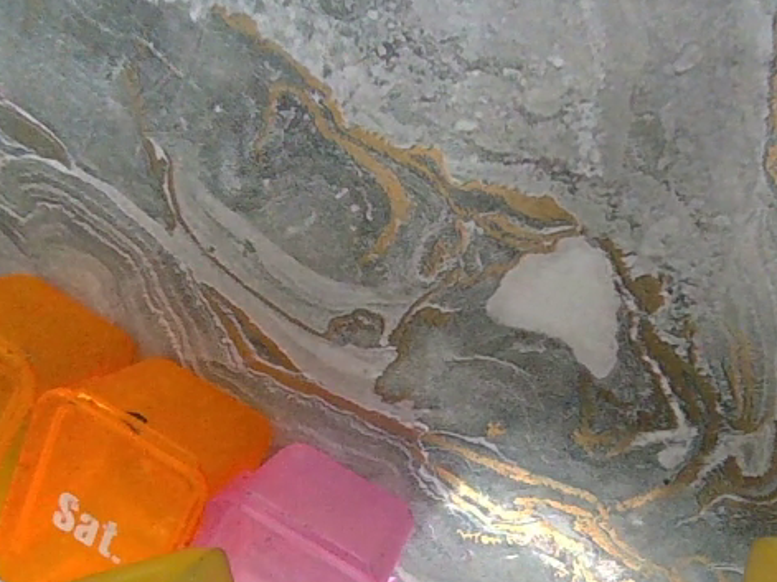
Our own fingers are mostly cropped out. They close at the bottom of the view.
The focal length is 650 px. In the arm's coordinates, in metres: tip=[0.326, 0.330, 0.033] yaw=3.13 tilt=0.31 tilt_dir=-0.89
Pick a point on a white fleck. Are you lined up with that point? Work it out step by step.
White fleck: at (558, 295)
Spot straight below the gripper: (508, 520)
Gap right in the picture: about 0.009 m
Gap up in the picture: about 0.039 m
Picture right, in the arm's axes = (cos(yaw), sin(yaw)) = (cos(3.13), sin(3.13)) = (-1.000, 0.012)
Picture up, in the arm's axes = (-sin(yaw), cos(yaw)) = (-0.012, -1.000)
Move = gap right * picture right + gap up * picture up = 0.009 * (-1.000, 0.012) + 0.039 * (-0.012, -1.000) = (-0.009, -0.039) m
New position = tip + move = (0.326, 0.330) + (-0.009, -0.039) = (0.317, 0.291) m
Distance to move = sqrt((-0.009)^2 + (-0.039)^2) = 0.040 m
Lined up (within 0.02 m)? 0.040 >= 0.02, so no
